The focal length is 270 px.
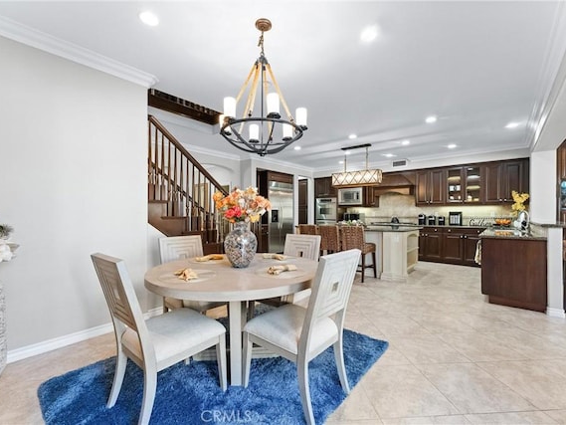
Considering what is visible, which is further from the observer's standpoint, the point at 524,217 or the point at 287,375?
the point at 524,217

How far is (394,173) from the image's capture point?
7.15 m

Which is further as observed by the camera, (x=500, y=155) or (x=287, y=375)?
(x=500, y=155)

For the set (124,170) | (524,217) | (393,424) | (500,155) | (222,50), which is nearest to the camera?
(393,424)

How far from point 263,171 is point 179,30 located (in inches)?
192

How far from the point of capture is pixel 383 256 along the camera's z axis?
4.92 meters

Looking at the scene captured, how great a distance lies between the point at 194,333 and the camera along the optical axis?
1614 mm

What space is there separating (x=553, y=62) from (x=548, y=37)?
0.48 m

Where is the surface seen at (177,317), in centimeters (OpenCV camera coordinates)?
(-70, 69, 179)

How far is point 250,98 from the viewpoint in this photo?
6.88 feet

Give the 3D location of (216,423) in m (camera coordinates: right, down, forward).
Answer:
(-0.38, 1.18, 1.52)

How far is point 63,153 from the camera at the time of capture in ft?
7.79

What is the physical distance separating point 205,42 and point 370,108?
2327mm

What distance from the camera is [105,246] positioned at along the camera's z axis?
2631 millimetres

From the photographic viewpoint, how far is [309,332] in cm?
149

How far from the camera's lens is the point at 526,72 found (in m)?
2.70

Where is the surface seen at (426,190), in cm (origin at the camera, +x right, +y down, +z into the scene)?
(350, -54, 668)

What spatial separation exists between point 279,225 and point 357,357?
5.03 meters

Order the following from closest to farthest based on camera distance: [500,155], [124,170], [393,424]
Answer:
[393,424] → [124,170] → [500,155]

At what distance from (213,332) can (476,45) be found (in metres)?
3.03

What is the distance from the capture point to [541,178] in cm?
475

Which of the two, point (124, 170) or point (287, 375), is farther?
point (124, 170)

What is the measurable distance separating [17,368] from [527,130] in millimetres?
7128
